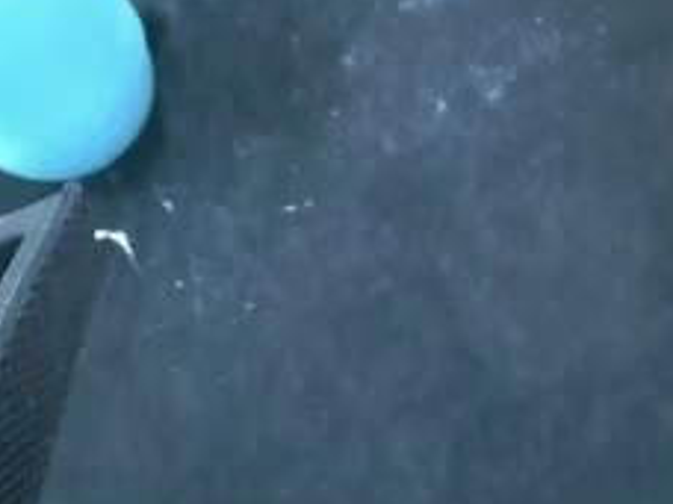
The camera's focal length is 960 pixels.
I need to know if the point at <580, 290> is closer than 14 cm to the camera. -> no
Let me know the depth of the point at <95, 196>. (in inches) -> 13.0 in
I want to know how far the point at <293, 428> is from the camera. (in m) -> 0.277 m
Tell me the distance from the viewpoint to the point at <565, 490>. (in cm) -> 25.0 cm
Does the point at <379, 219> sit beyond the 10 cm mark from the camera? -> yes
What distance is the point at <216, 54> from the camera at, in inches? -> 13.5 in
